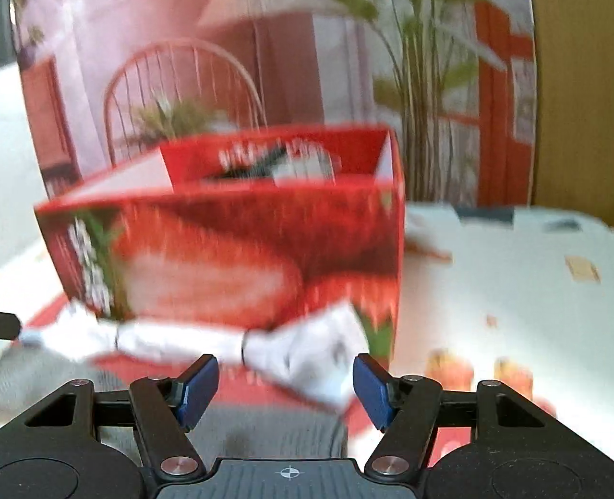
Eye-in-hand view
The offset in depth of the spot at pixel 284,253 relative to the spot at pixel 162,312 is -51 millimeters.
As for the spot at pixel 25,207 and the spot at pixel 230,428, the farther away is the spot at pixel 25,207.
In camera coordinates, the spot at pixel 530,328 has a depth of 269 millimeters.
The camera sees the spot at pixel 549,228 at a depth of 444 millimeters.
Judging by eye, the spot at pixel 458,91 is 572 millimeters from the camera.
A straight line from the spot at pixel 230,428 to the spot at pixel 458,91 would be 638 millimeters long.
